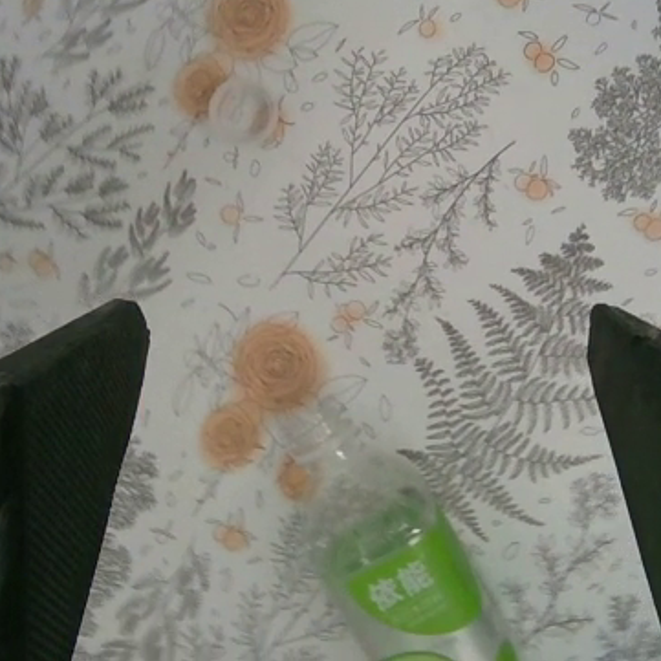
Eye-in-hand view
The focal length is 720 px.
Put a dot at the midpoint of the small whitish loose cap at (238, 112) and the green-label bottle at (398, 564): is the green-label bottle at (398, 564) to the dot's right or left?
Right

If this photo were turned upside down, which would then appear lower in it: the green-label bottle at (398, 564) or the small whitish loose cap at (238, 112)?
The small whitish loose cap

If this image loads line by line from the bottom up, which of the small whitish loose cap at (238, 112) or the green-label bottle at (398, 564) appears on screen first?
The green-label bottle

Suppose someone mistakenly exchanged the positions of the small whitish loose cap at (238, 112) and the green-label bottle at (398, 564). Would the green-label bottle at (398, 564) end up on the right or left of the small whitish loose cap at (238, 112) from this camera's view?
Left

